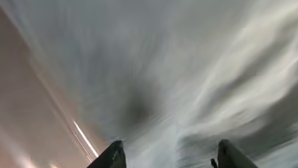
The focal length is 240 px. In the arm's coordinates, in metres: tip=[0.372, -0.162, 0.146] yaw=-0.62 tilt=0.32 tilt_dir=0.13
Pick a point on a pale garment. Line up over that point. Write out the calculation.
Pale garment: at (180, 45)
Where the gripper would land: (137, 67)
Gap right in the image ≈ 0.042 m
Gap up in the image ≈ 0.022 m
Image right, in the arm's axes = (cos(yaw), sin(yaw)) = (cos(-0.62), sin(-0.62)) = (0.814, -0.581)
Image up, in the arm's axes = (-sin(yaw), cos(yaw)) = (0.581, 0.814)
Move = gap right · image right + gap up · image up = 0.042 · (0.814, -0.581) + 0.022 · (0.581, 0.814) = (0.047, -0.006) m
Goal = tip + move = (0.372, -0.162) + (0.047, -0.006) = (0.419, -0.168) m
Distance to move = √(0.047² + (-0.006)²) = 0.047 m
Lined up to begin with (within 0.02 m)? 0.047 ≥ 0.02, so no
